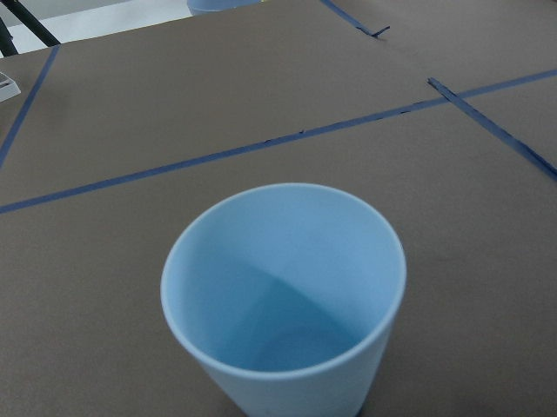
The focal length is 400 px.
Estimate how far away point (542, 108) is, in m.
0.319
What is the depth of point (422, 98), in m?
0.353
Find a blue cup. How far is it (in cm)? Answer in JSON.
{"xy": [285, 278], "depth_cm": 17.6}
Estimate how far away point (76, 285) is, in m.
0.246
